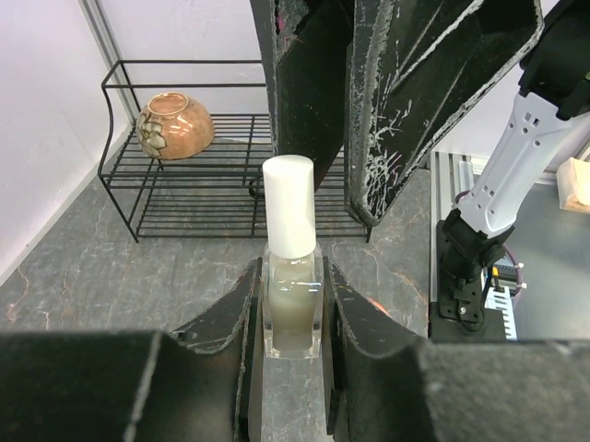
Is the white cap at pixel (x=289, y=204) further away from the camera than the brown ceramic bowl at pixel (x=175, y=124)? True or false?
false
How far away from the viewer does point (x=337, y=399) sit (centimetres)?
about 10.1 cm
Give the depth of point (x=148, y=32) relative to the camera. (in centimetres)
about 74.7 cm
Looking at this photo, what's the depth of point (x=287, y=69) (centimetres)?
about 11.7 cm
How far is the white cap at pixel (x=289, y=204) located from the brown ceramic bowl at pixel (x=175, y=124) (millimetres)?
about 516 mm
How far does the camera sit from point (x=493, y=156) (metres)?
about 0.436 m
